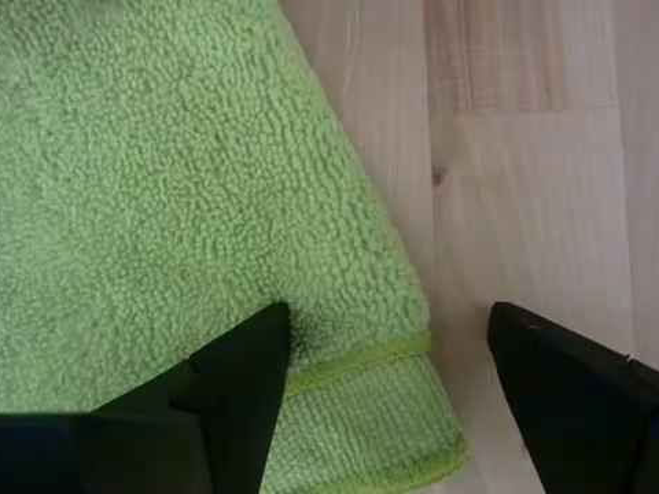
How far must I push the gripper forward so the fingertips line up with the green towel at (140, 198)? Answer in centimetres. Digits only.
1.3
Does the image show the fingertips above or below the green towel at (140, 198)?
below
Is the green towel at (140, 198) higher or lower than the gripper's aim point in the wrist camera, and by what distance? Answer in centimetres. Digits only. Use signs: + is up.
3.0
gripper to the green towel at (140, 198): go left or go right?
left
